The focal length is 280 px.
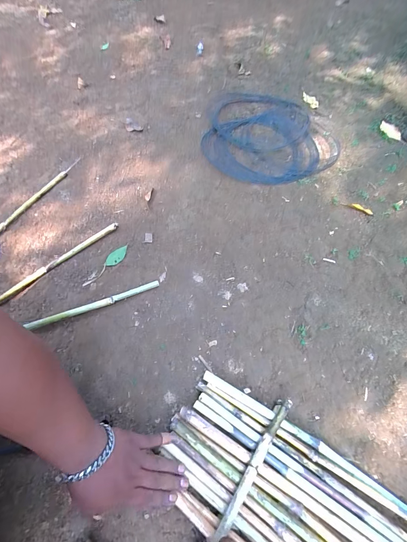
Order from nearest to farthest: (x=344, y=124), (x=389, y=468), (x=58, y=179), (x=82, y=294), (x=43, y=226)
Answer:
1. (x=389, y=468)
2. (x=82, y=294)
3. (x=43, y=226)
4. (x=58, y=179)
5. (x=344, y=124)

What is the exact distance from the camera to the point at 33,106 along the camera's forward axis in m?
1.038

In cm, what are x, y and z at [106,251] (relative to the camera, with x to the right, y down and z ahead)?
(-24.2, -4.7, 68.9)

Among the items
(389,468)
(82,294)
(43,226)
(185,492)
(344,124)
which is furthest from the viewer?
(344,124)

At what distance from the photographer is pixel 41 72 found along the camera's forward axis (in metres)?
1.153

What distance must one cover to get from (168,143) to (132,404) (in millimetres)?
770

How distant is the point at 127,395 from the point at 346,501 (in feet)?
1.351

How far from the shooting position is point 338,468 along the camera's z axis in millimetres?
467

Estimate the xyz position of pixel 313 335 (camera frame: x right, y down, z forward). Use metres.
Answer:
(0.238, 0.140, 0.602)

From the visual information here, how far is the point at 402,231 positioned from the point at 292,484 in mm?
679

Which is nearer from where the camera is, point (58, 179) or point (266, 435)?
point (266, 435)

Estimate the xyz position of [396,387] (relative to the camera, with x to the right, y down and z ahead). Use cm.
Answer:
(39.3, 23.8, 56.6)

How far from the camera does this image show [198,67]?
115.0cm

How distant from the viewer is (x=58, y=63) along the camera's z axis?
46.93 inches

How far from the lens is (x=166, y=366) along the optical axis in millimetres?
556

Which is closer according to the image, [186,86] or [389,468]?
[389,468]

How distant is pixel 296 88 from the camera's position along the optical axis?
1115 mm

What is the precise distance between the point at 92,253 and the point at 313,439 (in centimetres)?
61.1

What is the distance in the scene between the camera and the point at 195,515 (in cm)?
41.6

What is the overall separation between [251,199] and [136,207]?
32.4 centimetres

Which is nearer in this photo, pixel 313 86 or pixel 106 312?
pixel 106 312

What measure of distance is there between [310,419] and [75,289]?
1.854ft

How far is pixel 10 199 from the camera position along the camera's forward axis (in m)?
0.771
